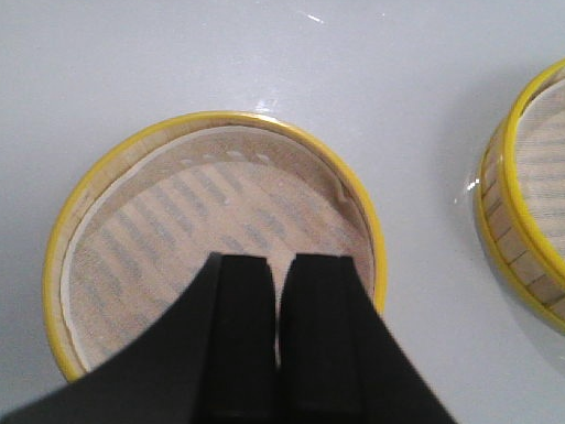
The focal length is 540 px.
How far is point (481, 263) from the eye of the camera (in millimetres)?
407

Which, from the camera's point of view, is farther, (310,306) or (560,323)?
(560,323)

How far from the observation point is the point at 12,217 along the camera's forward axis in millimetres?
435

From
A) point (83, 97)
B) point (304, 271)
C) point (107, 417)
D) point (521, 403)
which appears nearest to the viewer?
point (107, 417)

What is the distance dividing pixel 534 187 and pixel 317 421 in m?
0.37

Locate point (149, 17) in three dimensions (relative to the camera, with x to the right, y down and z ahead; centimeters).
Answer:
(-12.7, -18.6, 50.4)

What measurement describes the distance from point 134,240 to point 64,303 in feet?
0.21

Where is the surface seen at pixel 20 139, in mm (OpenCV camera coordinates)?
(-224, -62, 460)

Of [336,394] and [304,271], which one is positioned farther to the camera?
[304,271]

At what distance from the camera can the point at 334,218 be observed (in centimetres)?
39.5

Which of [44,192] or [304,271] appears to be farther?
[44,192]

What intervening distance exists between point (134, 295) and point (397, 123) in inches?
9.87

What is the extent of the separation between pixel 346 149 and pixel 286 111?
0.06 m

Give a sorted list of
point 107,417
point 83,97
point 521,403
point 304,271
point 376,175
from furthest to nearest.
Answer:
point 83,97 → point 376,175 → point 521,403 → point 304,271 → point 107,417

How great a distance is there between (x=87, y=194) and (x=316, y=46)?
24.2 cm

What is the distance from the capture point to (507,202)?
36.0cm

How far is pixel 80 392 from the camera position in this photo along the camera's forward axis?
0.07 metres

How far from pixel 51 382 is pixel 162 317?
0.35m

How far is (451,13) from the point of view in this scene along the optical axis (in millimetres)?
494

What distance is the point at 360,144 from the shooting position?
44.9 cm

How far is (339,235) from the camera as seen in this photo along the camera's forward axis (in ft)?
1.28

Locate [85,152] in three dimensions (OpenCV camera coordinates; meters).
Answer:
(-0.167, -0.050, 0.456)

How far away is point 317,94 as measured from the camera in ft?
1.54
